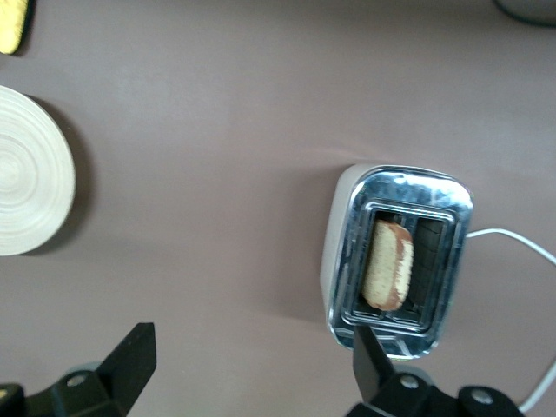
closest between the bread at (389, 264) and the point at (122, 146) - The bread at (389, 264)
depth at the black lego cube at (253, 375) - No black lego cube in view
the point at (76, 160) z distance from camera - 60.9 centimetres
less depth (the point at (240, 266) vs the toaster at (348, 252)) - The toaster at (348, 252)
